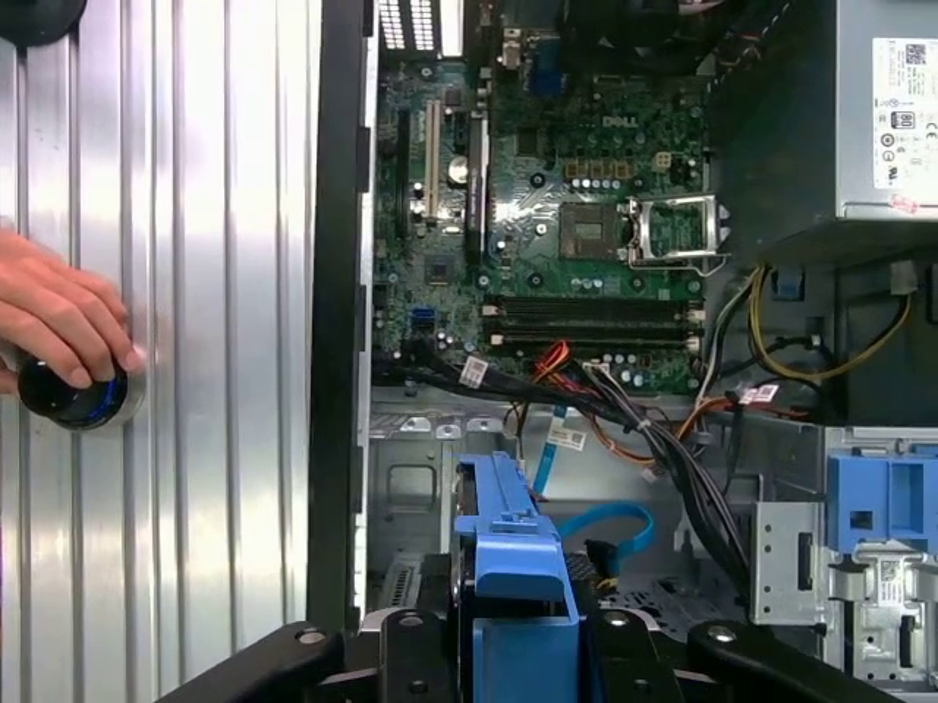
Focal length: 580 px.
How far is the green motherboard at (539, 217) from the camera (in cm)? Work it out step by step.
Actual size ≈ 20.7 cm
Endpoints: (535, 357), (545, 76)
Size in the image = √((545 - 535)² + (357 - 76)²) = 281 px
Distance = focal length · actual size / size in the image = 580 · 20.7 / 281 = 42.7 cm
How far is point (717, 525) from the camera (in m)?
0.328
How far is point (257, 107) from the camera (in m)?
0.445
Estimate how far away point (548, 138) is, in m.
0.432
